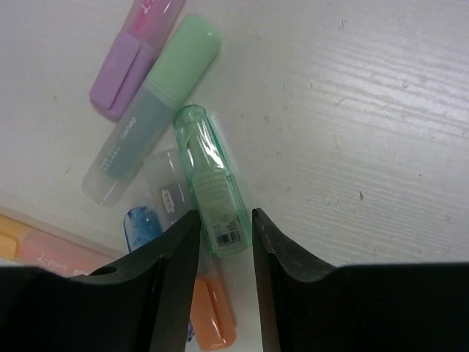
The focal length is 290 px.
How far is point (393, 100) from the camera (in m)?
0.15
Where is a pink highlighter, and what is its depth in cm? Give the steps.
Position in the image: (135, 48)
Edge pixels: (113, 42), (154, 62)
Span in the image = sqrt((154 - 113)**2 + (62 - 42)**2) = 46 px
Actual span ~ 2.4 cm
Depth = focal length * actual span / span in the image = 290 * 2.4 / 46 = 15.1 cm
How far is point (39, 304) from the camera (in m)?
0.04
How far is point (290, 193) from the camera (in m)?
0.16
